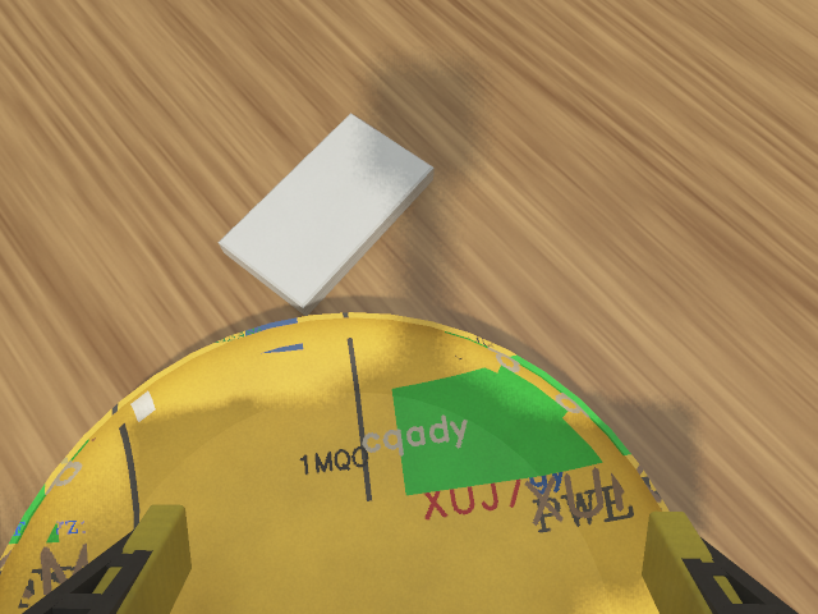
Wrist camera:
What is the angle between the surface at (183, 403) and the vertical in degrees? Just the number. 50
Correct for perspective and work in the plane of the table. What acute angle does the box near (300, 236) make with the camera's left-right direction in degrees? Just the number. 51
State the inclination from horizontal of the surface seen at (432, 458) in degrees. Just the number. 0
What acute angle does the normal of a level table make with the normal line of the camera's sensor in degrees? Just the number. 23
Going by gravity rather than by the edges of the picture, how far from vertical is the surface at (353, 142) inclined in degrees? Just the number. 90
